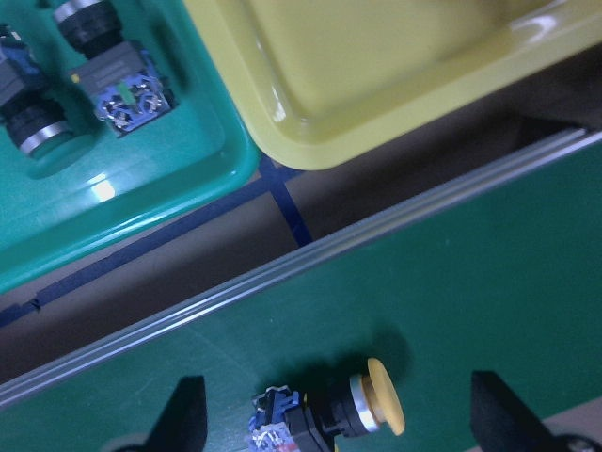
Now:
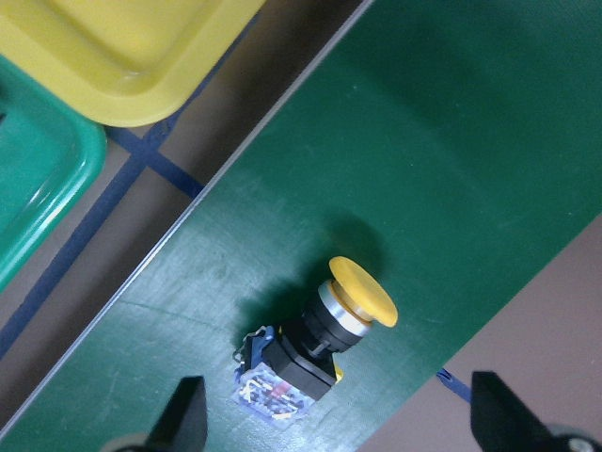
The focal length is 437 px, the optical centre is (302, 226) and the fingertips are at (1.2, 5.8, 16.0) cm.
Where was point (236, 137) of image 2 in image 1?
[351, 202]
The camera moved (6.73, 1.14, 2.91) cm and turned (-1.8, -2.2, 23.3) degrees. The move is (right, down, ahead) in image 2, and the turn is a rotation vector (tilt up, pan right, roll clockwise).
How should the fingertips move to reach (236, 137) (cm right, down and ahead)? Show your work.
In image 1: (351, 202)
Lens distortion: small
Without the rotation = (351, 202) rotated by (1.8, 2.2, -23.3) degrees = (351, 167)
Shift in x = 351 − 236 = 115 px
Pixels from centre = 351 − 302 = 49 px
Depth = (focal length × move right − pixels from centre × move ahead) ÷ shift = (437 × 6.73 − 49 × 2.91) ÷ 115 = (2941.01 − 142.59) ÷ 115 = 2798.42 ÷ 115 = 24.3 cm
Right of the camera = (x − centre x) × depth ÷ focal length = (236 − 302) × 24.3 ÷ 437 = -3.7 cm
Down from the camera = (y − centre y) × depth ÷ focal length = (137 − 226) × 24.3 ÷ 437 = -4.9 cm
Offset = (right, down, depth) − fingertips = (-3.7, -4.9, 24.3) − (1.2, 5.8, 16.0) = (-4.9, -10.7, 8.3) cm
Between the fingers? no
